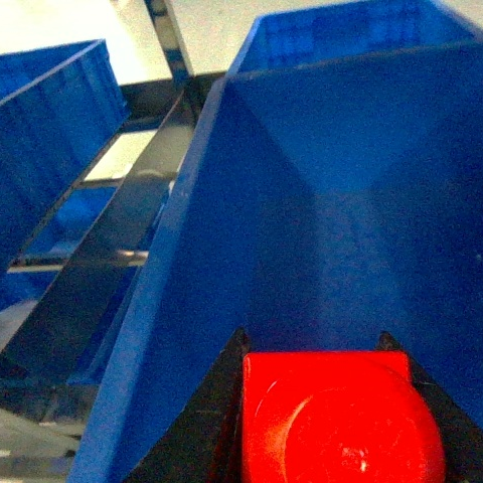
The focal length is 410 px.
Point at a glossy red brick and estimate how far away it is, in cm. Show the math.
Location: (333, 417)
Edge pixels: (243, 417), (433, 417)
Apparent size = 433 − 243 = 190 px
True size ≈ 3.0 cm
Distance from the camera = focal length × true size ÷ apparent size = 410 × 3.0 ÷ 190 = 6.5 cm
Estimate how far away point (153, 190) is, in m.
0.654
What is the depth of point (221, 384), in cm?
6.9
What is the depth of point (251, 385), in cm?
6.9
